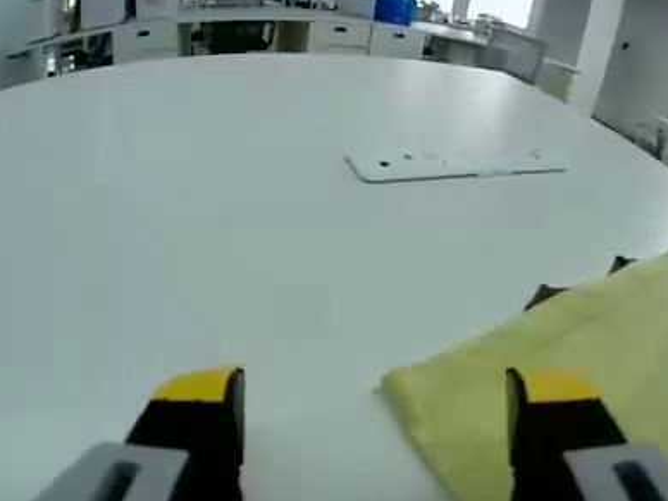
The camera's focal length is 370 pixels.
The folded yellow garment near x=615, y=367 sits 6.5 in from the camera.
Of the spot at x=174, y=0 and the bench near x=150, y=212, the lower depth value goes to the bench near x=150, y=212.
From the folded yellow garment near x=615, y=367 to the bench near x=150, y=212 it is 13.3 in.
